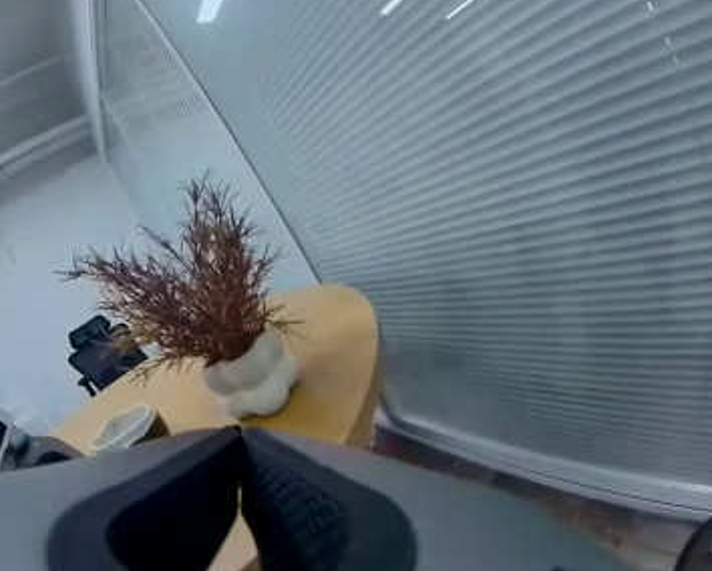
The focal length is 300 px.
- point (x=79, y=117) depth (mm): 1708
- point (x=397, y=320) depth estimate (mm): 850
- point (x=39, y=387) distance from viewpoint (mm): 1553
